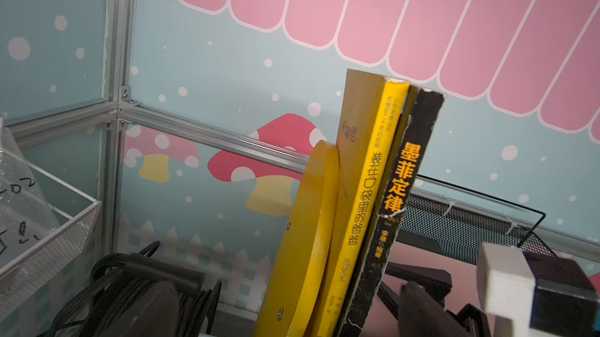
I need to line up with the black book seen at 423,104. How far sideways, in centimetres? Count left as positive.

-7.3

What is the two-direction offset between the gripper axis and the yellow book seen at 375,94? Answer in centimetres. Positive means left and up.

[-5.3, 4.6]

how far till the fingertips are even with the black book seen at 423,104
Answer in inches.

2.8

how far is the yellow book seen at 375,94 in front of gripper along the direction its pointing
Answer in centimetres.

8.6

